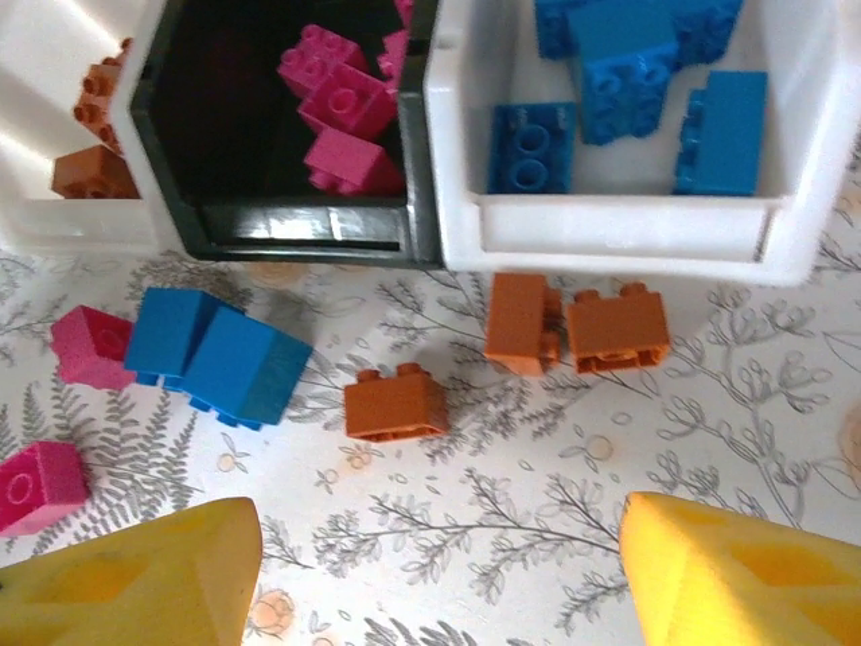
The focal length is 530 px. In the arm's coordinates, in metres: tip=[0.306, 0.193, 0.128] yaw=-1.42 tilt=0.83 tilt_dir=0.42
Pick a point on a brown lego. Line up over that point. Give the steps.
Brown lego: at (401, 407)
Where the gripper would land: (523, 516)
Offset right in the image ≈ -0.037 m
Offset up in the image ≈ 0.038 m
Image right, in the arm's axes = (cos(yaw), sin(yaw)) = (cos(-1.42), sin(-1.42)) = (0.150, -0.989)
Image up, in the arm's axes = (-sin(yaw), cos(yaw)) = (0.989, 0.150)
Move = offset right × image right + offset up × image up = -0.037 × (0.150, -0.989) + 0.038 × (0.989, 0.150) = (0.032, 0.042) m
New position = tip + move = (0.306, 0.193) + (0.032, 0.042) = (0.338, 0.235) m
Distance to move = √(0.032² + 0.042²) = 0.053 m
Lined up before moving (within 0.02 m)? 0.053 ≥ 0.02, so no
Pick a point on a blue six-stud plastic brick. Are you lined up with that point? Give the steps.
Blue six-stud plastic brick: at (533, 133)
Where the gripper would land: (523, 516)
Offset right in the image ≈ 0.018 m
Offset up in the image ≈ 0.146 m
Image right, in the arm's axes = (cos(yaw), sin(yaw)) = (cos(-1.42), sin(-1.42)) = (0.150, -0.989)
Image up, in the arm's axes = (-sin(yaw), cos(yaw)) = (0.989, 0.150)
Move = offset right × image right + offset up × image up = 0.018 × (0.150, -0.989) + 0.146 × (0.989, 0.150) = (0.147, 0.004) m
New position = tip + move = (0.306, 0.193) + (0.147, 0.004) = (0.453, 0.197) m
Distance to move = √(0.147² + 0.004²) = 0.147 m
Lined up (within 0.02 m)? 0.147 ≥ 0.02, so no
